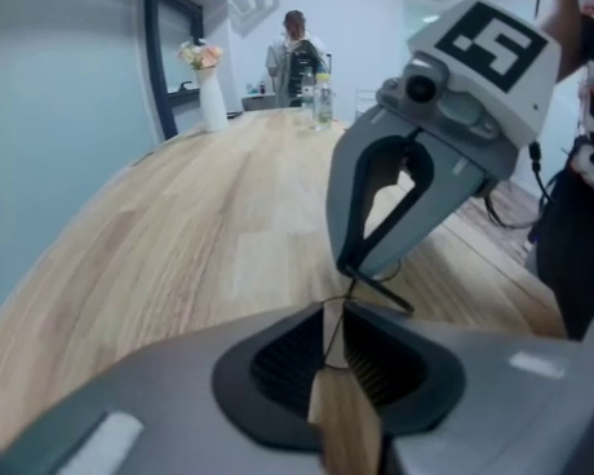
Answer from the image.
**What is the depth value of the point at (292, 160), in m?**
Close to 0.382 meters.

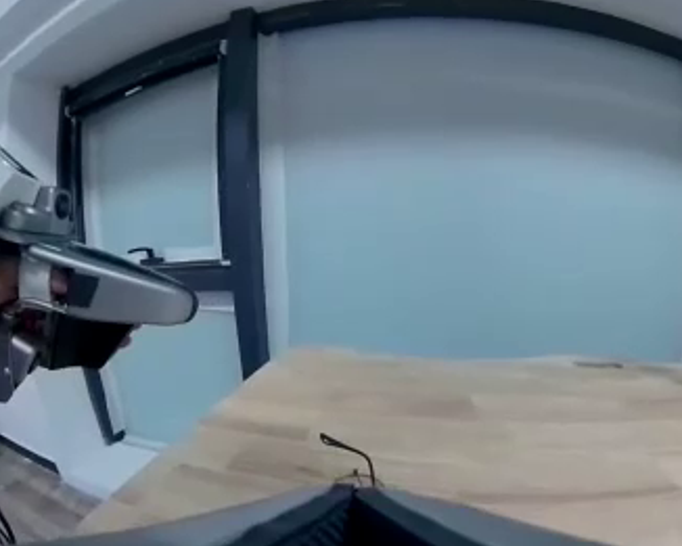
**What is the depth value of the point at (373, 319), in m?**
Close to 1.075 meters.

